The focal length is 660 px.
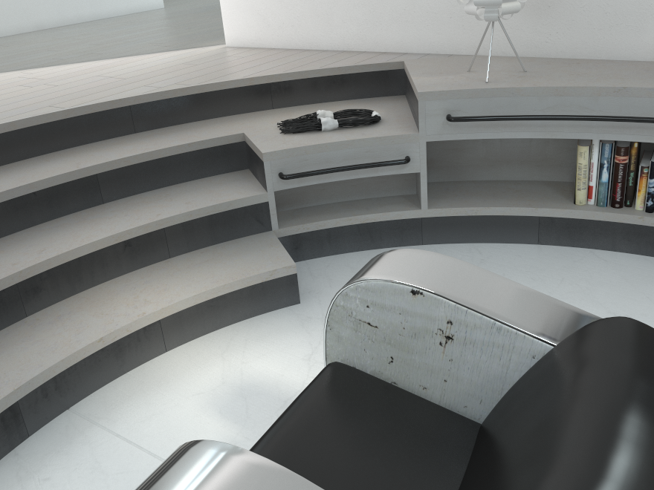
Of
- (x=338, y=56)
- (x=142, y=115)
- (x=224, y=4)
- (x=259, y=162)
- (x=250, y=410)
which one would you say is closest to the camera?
(x=250, y=410)

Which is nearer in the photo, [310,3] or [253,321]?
[253,321]

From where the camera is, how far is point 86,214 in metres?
2.68

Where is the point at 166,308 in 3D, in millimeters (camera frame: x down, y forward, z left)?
(220, 2304, 559)

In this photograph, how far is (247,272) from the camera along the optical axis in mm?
2482

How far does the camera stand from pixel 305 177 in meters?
2.75

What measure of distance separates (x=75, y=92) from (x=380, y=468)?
8.75 feet

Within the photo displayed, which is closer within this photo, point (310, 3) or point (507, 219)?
point (507, 219)

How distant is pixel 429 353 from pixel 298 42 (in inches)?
113

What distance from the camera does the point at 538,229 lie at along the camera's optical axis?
283cm

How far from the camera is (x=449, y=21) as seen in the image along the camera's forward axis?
326cm

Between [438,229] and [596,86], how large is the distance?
0.87 metres

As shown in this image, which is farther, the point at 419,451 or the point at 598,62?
the point at 598,62

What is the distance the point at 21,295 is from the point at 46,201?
484 millimetres

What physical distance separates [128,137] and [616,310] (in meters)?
2.19

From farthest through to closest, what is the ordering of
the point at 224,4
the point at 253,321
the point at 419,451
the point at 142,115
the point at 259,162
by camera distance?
1. the point at 224,4
2. the point at 142,115
3. the point at 259,162
4. the point at 253,321
5. the point at 419,451

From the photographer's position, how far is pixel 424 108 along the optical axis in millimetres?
2677

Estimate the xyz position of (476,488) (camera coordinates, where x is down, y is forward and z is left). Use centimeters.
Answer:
(38, 104, -23)

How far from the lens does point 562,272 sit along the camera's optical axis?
263 cm

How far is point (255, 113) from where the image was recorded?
3.24 m

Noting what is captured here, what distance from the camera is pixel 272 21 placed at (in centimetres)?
390

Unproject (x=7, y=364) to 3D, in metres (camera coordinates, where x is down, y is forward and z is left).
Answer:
(0.37, 2.06, 0.99)

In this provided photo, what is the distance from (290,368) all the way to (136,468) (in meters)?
0.58
